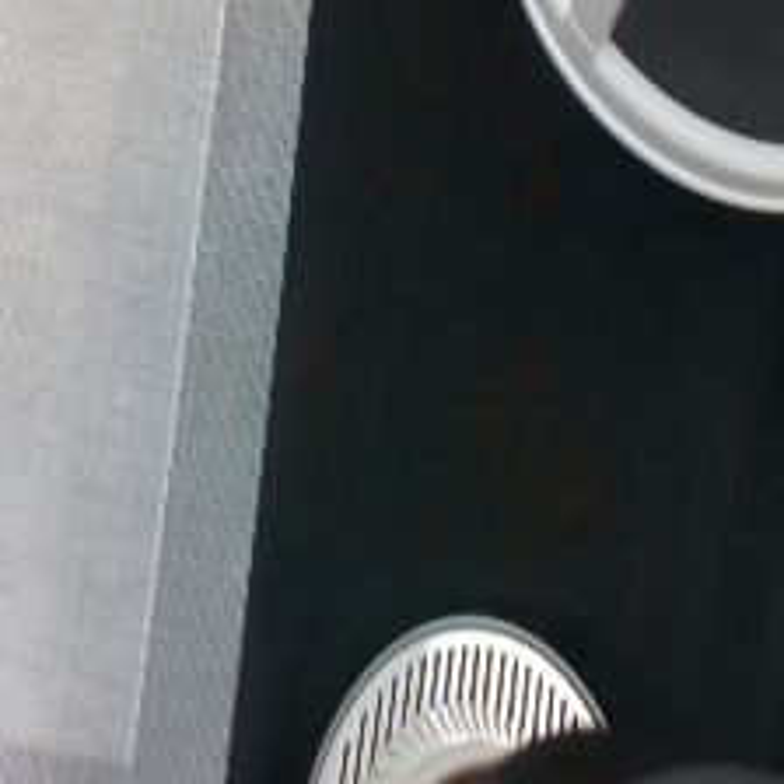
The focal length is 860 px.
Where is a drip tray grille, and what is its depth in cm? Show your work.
Location: (467, 701)
Opposite edges: (327, 734), (562, 662)
Size in pixels = √((562 − 327)² + (734 − 662)²) = 246 px
True size ≈ 10.5 cm
Depth = focal length × true size / size in pixels = 860 × 10.5 / 246 = 36.7 cm
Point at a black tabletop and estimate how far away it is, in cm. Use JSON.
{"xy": [439, 351], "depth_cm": 41.6}
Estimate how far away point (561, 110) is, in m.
0.435
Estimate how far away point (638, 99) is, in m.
0.413
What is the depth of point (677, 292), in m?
0.428
